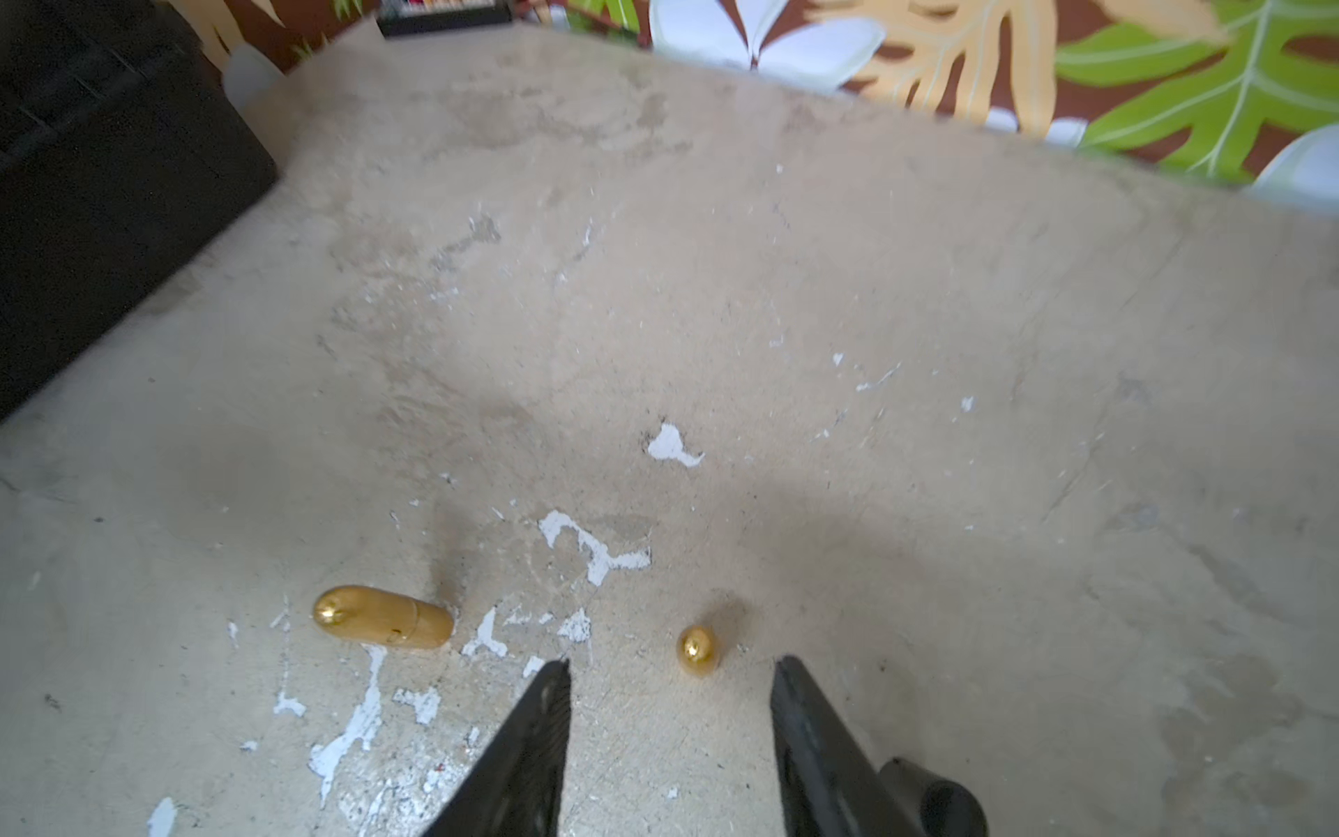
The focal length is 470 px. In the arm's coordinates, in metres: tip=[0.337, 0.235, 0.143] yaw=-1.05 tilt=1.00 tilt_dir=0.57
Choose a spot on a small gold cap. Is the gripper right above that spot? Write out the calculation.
Small gold cap: pixel (699, 650)
Spot straight below the gripper: (693, 703)
Offset right in the image ≈ 0.004 m
Offset up in the image ≈ 0.016 m
Image right, in the arm's axes = (cos(yaw), sin(yaw)) = (cos(-1.05), sin(-1.05)) = (0.498, -0.867)
Image up, in the arm's axes = (-sin(yaw), cos(yaw)) = (0.867, 0.498)
Move = offset right * image right + offset up * image up = 0.004 * (0.498, -0.867) + 0.016 * (0.867, 0.498) = (0.016, 0.004) m
Goal = tip + move = (0.337, 0.235) + (0.016, 0.004) = (0.353, 0.239) m
Distance to move = sqrt(0.016^2 + 0.004^2) = 0.016 m
Lined up (within 0.02 m)? 0.016 < 0.02, so yes
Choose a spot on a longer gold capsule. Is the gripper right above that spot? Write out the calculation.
Longer gold capsule: pixel (381, 615)
Spot straight below the gripper: (693, 703)
Offset right in the image ≈ -0.118 m
Offset up in the image ≈ 0.026 m
Image right, in the arm's axes = (cos(yaw), sin(yaw)) = (cos(-1.05), sin(-1.05)) = (0.498, -0.867)
Image up, in the arm's axes = (-sin(yaw), cos(yaw)) = (0.867, 0.498)
Move = offset right * image right + offset up * image up = -0.118 * (0.498, -0.867) + 0.026 * (0.867, 0.498) = (-0.036, 0.115) m
Goal = tip + move = (0.337, 0.235) + (-0.036, 0.115) = (0.301, 0.350) m
Distance to move = sqrt((-0.036)^2 + 0.115^2) = 0.121 m
Lined up (within 0.02 m)? 0.121 >= 0.02, so no
